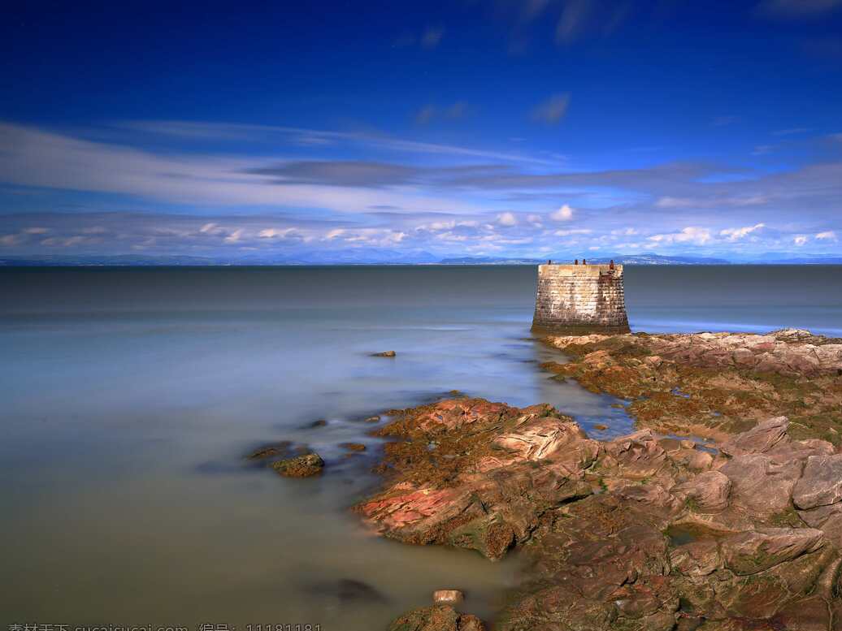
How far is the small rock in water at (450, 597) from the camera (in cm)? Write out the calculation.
Edge pixels: (432, 597), (464, 598)
True size: about 40.9 cm
Apparent size = sqrt((464 - 432)^2 + (598 - 597)^2) = 32 px
Focal length: about 660 px
Depth = focal length * true size / apparent size = 660 * 40.9 / 32 = 843.6 cm
